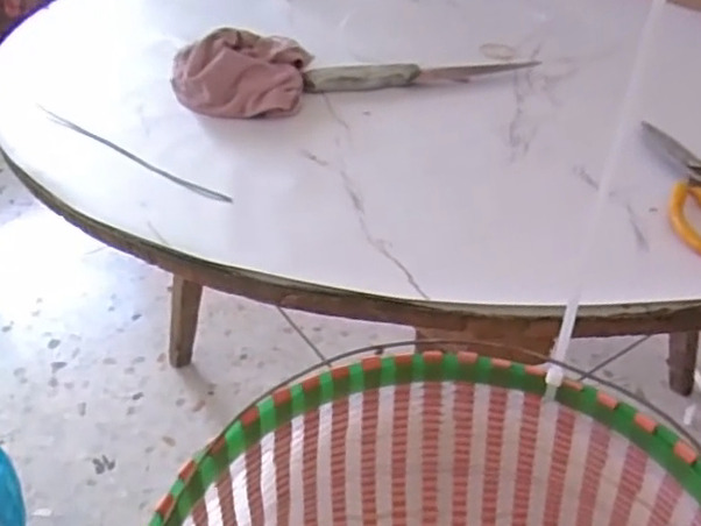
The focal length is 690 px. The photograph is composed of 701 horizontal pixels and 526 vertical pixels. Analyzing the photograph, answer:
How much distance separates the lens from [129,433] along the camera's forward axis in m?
1.141

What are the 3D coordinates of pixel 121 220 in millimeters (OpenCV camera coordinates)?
(-170, -32, 516)

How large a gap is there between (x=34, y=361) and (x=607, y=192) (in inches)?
42.50

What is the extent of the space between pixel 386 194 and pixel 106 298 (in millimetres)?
1023

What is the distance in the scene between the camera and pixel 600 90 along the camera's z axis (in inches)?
26.90

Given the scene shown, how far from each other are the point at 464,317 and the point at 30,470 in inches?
35.35

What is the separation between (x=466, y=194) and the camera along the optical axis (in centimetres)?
53.2

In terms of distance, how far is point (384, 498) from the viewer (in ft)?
2.217

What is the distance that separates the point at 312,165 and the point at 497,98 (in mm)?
214

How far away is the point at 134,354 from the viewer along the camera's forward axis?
1.272 meters

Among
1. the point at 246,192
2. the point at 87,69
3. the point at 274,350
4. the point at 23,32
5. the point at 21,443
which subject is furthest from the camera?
the point at 274,350

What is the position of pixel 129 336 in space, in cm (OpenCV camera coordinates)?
(-41.5, 13.9, 130.8)

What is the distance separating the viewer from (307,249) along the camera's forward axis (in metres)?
0.489

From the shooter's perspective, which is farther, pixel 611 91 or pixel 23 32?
pixel 23 32

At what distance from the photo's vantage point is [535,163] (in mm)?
572

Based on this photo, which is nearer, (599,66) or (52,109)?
(52,109)

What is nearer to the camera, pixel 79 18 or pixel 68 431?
pixel 79 18

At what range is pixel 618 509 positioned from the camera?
403mm

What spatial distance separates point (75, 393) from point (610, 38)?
3.252ft

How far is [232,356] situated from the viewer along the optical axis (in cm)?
127.0

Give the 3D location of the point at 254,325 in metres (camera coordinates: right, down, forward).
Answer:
(-0.185, 0.120, 1.336)

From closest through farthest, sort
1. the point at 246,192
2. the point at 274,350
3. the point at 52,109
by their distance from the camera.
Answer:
the point at 246,192
the point at 52,109
the point at 274,350

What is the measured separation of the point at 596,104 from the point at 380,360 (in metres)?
0.409
